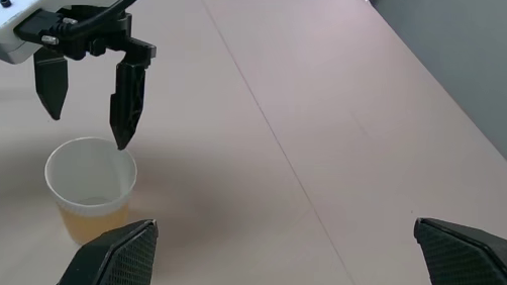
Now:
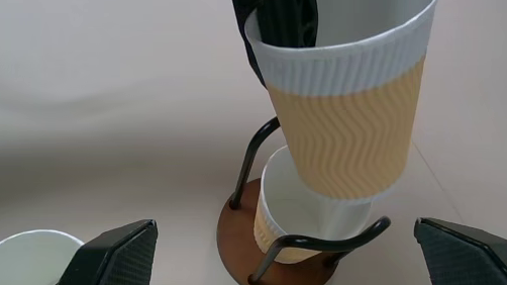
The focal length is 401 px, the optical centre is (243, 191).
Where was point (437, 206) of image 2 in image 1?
out of view
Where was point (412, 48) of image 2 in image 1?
moved
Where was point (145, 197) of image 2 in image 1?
out of view
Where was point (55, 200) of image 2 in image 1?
out of view
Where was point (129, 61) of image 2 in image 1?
hidden
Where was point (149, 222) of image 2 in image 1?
on the gripper
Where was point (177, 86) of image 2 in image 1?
hidden
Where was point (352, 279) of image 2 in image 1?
out of view
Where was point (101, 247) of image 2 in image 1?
on the gripper
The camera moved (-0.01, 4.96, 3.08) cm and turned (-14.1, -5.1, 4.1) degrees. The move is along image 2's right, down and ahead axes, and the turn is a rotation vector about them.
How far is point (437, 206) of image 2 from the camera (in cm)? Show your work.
In image 1: out of view, so can't triangulate
Depth: about 37.6 cm
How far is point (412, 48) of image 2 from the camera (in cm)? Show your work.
In image 1: it moved, so can't triangulate
Depth: about 13.9 cm
